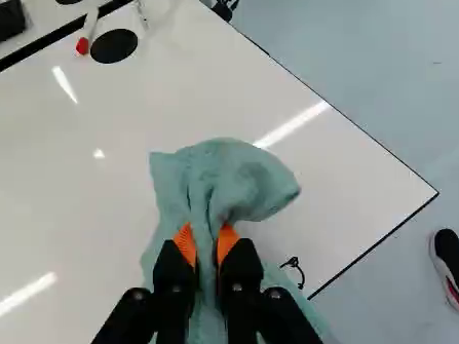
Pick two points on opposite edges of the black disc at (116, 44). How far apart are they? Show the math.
Physical span: about 8.8 cm
Opposite edges: (93, 56), (136, 35)
Apparent span = sqrt((136 - 93)^2 + (56 - 35)^2) = 48 px
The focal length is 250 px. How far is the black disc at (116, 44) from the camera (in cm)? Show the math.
Distance from the camera = focal length * physical span / apparent span = 250 * 8.8 / 48 = 45.8 cm
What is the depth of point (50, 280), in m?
0.287
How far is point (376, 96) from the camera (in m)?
1.290
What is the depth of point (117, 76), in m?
0.415
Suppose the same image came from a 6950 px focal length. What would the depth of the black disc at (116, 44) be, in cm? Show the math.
Distance from the camera = focal length * physical span / apparent span = 6950 * 8.8 / 48 = 1274.2 cm
